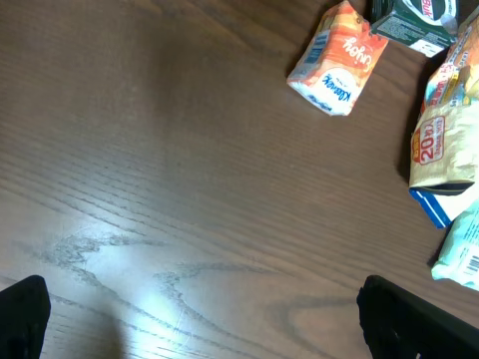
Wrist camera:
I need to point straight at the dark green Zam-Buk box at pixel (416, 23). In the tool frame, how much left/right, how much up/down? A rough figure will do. 16 cm to the right; 7 cm up
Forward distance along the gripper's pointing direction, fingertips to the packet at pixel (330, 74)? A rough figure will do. 18 cm
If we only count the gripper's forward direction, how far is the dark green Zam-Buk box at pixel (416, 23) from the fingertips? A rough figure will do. 19 cm
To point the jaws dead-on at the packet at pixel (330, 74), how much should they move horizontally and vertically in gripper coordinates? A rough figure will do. 10 cm to the right; 4 cm up
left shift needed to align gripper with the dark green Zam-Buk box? no
